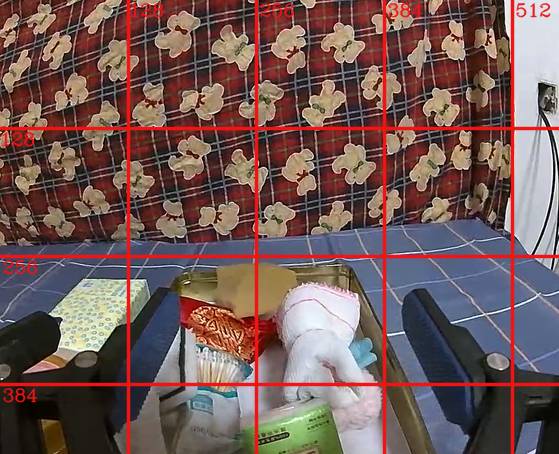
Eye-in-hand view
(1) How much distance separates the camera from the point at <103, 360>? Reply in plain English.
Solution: The point at <103, 360> lies at roughly 7.3cm from the camera.
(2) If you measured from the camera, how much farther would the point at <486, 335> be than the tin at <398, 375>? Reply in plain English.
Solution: The distance from the camera to the point at <486, 335> exceeds that to the tin at <398, 375> by 7.8cm.
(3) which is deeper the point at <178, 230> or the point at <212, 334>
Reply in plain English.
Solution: When the point at <178, 230> and the point at <212, 334> are compared by camera distance, the farther is the point at <178, 230>.
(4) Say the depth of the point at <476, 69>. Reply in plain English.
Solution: Relative to the camera, the point at <476, 69> sits at a depth of 48.5cm.
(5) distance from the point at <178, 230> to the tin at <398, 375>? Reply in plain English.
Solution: The distance of the point at <178, 230> from the tin at <398, 375> is about 47.5cm.
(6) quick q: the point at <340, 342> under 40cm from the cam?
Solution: Yes
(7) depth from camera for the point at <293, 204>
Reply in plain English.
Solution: Looking through the camera, the point at <293, 204> is about 58.3cm away.
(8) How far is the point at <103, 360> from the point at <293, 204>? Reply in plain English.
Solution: The segment joining the point at <103, 360> and the point at <293, 204> has a length of 52.0cm.
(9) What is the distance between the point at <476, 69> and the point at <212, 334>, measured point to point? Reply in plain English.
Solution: A straight line from the point at <476, 69> to the point at <212, 334> would be 61.3cm long.
